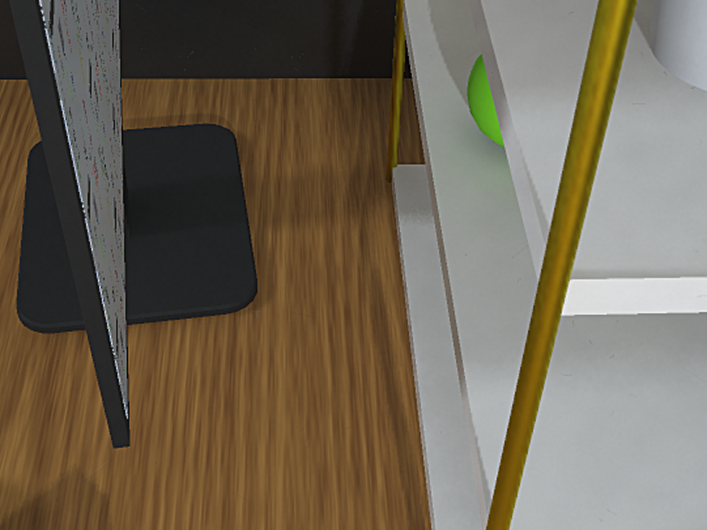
The straight-line distance between the monitor near 82,148 and the spot at 207,269 is 33.6 centimetres.
The monitor near 82,148 sits 43.2 centimetres from the camera.
The spot at 178,115 and the spot at 412,296 differ in depth, and the closer of them is the spot at 412,296.
Looking through the camera, the spot at 439,274 is about 75.8 centimetres away.
A straight line from the spot at 412,296 to the spot at 439,274 would be 3.1 centimetres long.
From where the picture was taken, the spot at 401,310 is about 75.3 centimetres away.
The spot at 154,114 is at a depth of 91.5 centimetres.
The spot at 11,182 is at a depth of 84.4 centimetres.
